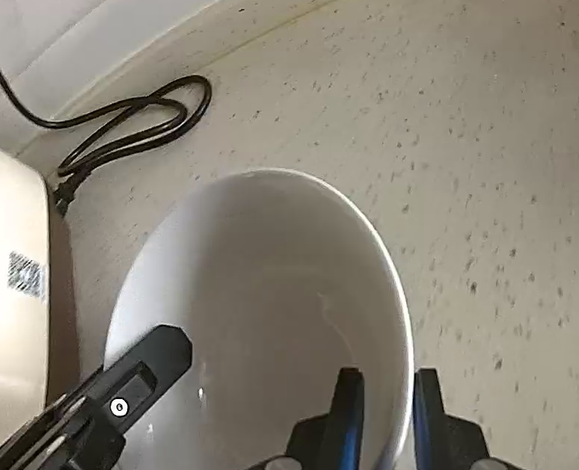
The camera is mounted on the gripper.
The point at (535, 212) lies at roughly 192 mm from the camera.
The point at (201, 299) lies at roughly 182 mm from the camera.
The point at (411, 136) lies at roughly 241 mm from the camera.
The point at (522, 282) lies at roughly 184 mm from the camera.
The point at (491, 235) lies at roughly 199 mm from the camera.
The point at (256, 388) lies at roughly 167 mm from the camera.
